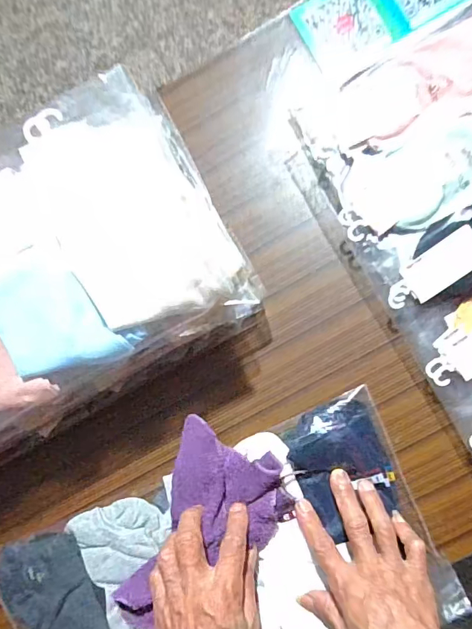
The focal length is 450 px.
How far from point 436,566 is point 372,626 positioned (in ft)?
0.380

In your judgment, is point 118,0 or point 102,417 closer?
point 102,417

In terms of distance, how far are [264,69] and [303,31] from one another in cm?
5.8

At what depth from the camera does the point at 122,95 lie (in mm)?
436

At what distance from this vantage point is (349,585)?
34.1 cm

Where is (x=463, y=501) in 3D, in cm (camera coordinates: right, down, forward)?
(22.7, 18.6, 40.1)

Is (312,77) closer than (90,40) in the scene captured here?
Yes

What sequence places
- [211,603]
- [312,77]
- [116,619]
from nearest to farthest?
[211,603] → [116,619] → [312,77]

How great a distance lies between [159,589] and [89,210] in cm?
33.4

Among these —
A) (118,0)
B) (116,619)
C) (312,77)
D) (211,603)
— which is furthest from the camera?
(118,0)

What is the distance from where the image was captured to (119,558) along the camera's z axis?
0.433 meters

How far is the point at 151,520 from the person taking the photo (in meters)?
0.440

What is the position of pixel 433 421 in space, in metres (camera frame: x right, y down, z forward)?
(0.200, 0.109, 0.423)

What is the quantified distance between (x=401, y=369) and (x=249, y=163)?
0.266 m

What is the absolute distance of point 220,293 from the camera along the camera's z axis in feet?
1.250

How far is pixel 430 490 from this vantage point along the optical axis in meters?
0.412

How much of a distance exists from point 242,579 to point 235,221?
349mm

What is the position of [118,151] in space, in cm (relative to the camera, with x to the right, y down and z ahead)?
(-10.0, -13.7, 43.8)

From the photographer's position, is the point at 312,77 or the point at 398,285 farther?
the point at 312,77

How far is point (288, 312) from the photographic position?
47.6 cm

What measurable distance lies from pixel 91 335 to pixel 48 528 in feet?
0.776

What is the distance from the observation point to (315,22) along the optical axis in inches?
20.79

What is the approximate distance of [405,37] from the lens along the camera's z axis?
49.3 centimetres
